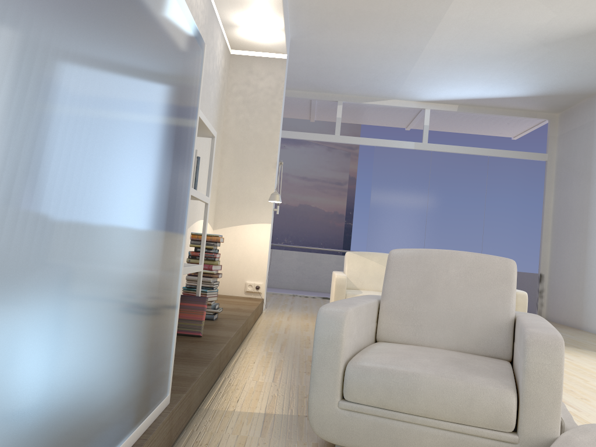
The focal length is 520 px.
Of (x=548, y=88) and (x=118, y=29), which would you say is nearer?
(x=118, y=29)

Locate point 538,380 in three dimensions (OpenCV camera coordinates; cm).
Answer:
(84, 55, 180)

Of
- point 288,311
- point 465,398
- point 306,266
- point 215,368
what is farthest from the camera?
point 306,266

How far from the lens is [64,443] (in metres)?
1.07

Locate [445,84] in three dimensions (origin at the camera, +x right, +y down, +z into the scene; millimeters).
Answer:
(2301, -2174, 8048)

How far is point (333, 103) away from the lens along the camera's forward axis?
933cm

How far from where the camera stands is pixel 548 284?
28.9 feet

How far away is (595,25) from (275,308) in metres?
5.04

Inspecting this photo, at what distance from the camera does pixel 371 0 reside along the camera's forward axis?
18.5 feet

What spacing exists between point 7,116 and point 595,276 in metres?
8.22

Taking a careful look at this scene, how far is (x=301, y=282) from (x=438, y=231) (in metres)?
2.80

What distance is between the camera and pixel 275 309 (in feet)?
21.9

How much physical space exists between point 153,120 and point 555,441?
1663 millimetres

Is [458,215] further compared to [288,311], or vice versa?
[458,215]

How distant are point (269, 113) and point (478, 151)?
434 centimetres

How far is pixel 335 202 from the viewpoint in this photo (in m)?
15.8

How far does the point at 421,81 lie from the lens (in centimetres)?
802

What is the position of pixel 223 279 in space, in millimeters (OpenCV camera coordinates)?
(-922, 685, 6362)

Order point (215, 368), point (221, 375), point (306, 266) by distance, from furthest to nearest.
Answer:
point (306, 266), point (221, 375), point (215, 368)

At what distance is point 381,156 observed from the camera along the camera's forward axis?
29.7 ft

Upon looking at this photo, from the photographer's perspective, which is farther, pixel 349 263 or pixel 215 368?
pixel 349 263

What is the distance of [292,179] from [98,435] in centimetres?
1360

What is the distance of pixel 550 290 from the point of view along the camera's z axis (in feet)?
28.6
